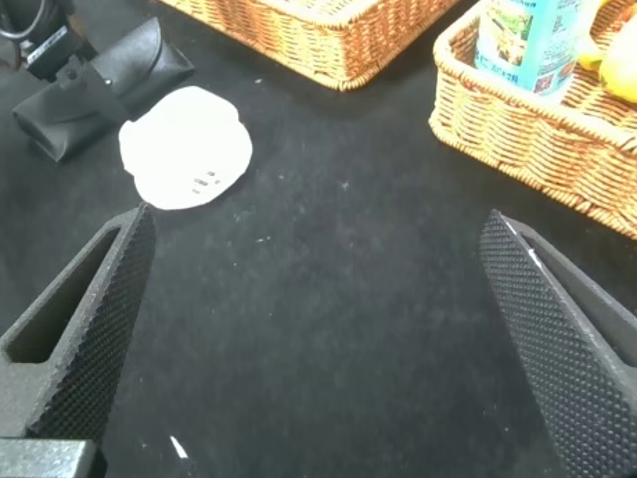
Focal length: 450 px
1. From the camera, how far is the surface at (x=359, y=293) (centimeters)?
Around 29.4 cm.
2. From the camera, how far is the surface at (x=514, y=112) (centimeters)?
Around 28.2 cm.
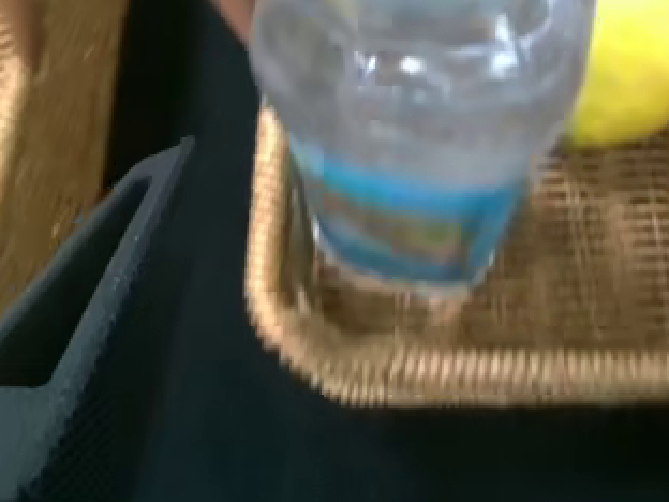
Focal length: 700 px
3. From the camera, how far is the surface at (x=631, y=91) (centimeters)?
Around 20.0 cm.
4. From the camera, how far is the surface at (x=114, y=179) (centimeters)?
Around 25.4 cm.
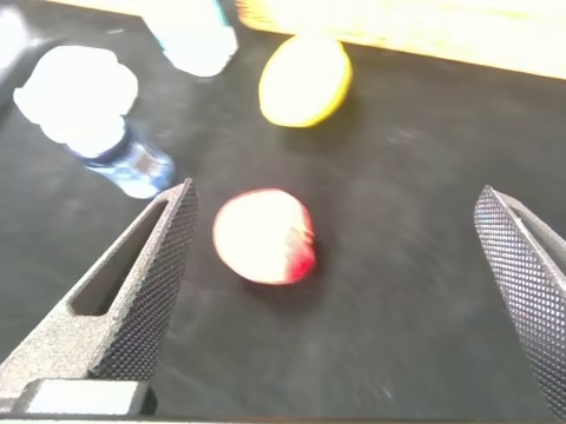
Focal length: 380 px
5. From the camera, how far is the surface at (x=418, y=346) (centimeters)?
Around 27.3 cm.
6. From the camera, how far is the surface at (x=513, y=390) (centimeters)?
Around 24.7 cm.
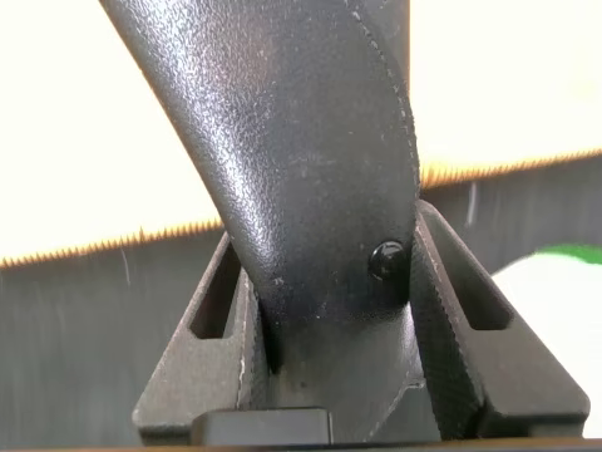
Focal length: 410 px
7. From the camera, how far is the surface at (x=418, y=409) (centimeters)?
Around 25.1 cm.
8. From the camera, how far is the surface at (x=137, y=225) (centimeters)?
Around 18.3 cm.
